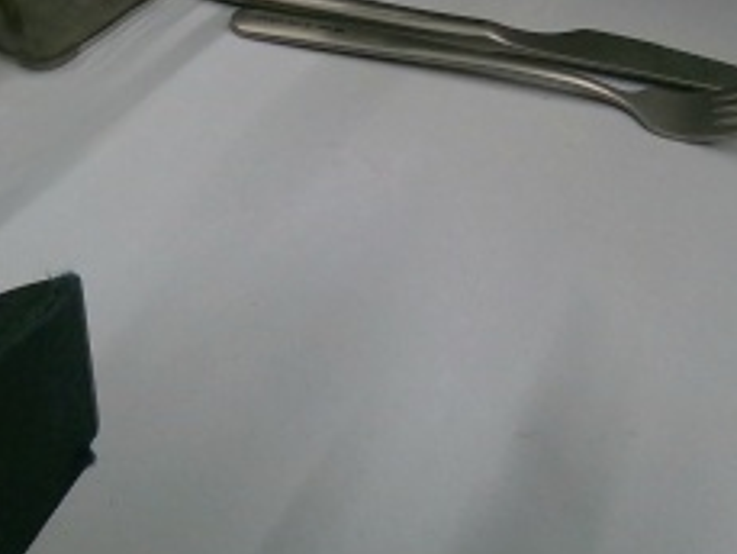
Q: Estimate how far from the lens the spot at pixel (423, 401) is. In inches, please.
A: 6.1 inches
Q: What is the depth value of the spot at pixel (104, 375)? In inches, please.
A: 6.1 inches
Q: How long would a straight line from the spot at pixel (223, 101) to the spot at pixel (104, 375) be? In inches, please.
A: 3.7 inches
